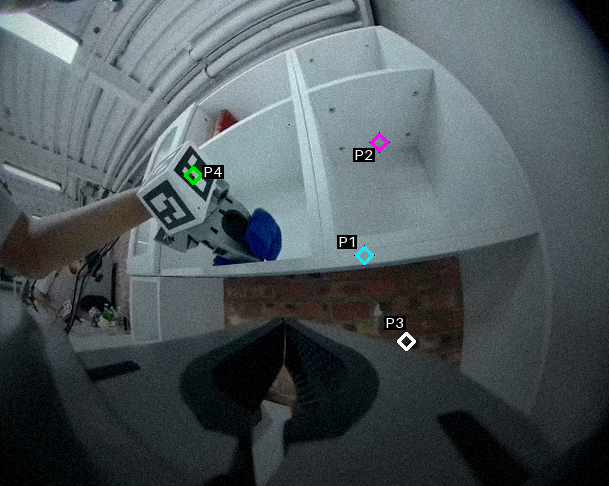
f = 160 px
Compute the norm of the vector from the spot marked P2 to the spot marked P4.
It's about 17.6 inches.
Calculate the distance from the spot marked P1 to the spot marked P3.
Around 15.5 inches, point to point.
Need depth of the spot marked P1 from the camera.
Estimated at 6.8 inches.
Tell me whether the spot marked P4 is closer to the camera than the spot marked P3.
Yes.
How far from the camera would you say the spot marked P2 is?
15.0 inches from the camera.
